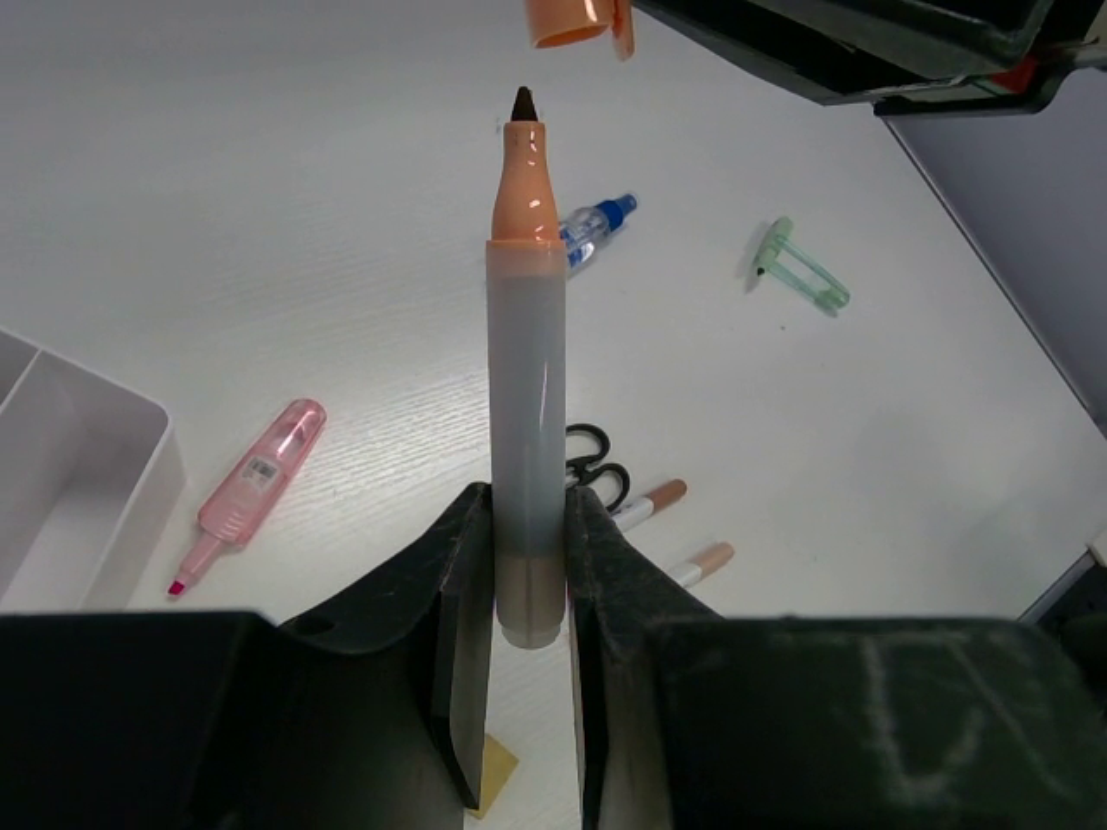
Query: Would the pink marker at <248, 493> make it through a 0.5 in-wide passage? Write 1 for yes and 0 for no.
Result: 0
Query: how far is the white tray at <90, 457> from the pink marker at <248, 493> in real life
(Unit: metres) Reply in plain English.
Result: Measured point to point, the pink marker at <248, 493> and the white tray at <90, 457> are 0.074 m apart.
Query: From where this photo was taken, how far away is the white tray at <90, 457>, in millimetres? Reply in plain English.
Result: The white tray at <90, 457> has a depth from the camera of 320 mm.
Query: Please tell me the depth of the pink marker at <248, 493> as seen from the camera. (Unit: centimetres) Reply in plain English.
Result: Along the camera's viewing axis, the pink marker at <248, 493> is 33.2 cm out.
